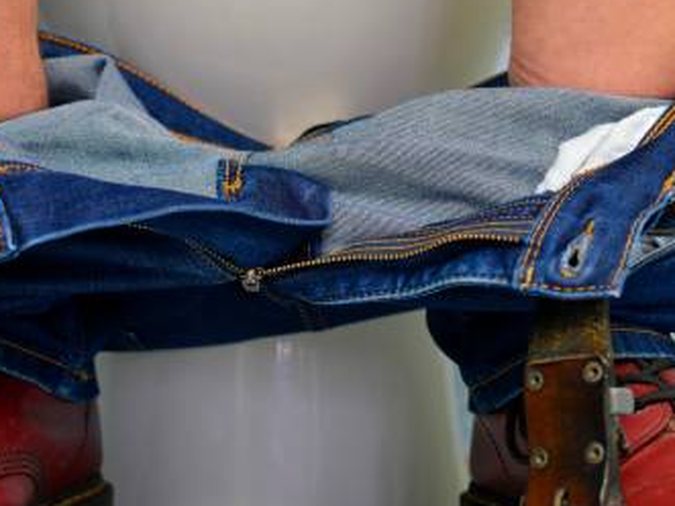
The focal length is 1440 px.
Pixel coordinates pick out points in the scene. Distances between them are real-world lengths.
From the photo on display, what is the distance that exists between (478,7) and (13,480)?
427mm

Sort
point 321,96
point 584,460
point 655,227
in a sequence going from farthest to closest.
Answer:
point 321,96, point 655,227, point 584,460

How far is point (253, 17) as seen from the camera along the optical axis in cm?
89

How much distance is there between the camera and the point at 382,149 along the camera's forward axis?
76 centimetres

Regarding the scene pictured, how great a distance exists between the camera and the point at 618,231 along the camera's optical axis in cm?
63

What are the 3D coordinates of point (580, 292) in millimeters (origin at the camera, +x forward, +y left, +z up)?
(623, -104, -17)

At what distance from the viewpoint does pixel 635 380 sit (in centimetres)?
70

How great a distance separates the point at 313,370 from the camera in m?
0.93

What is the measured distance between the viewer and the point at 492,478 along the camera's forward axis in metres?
0.81

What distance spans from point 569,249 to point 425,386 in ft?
1.18

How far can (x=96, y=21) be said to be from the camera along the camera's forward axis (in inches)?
36.0

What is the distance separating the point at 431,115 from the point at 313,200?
0.25 ft

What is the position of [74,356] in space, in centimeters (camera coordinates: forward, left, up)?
(80, 15, -6)

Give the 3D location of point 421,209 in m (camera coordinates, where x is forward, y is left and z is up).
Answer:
(0.75, -0.04, 0.02)

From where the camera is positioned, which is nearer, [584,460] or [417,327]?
[584,460]

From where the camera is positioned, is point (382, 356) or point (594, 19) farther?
point (382, 356)

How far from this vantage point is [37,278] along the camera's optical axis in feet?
2.41

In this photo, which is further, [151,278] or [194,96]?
[194,96]

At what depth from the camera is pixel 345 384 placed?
93 cm

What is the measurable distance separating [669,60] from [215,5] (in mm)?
293

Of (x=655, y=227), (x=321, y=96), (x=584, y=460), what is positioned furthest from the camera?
(x=321, y=96)

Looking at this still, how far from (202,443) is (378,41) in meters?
0.28

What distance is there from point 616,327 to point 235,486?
0.30 m
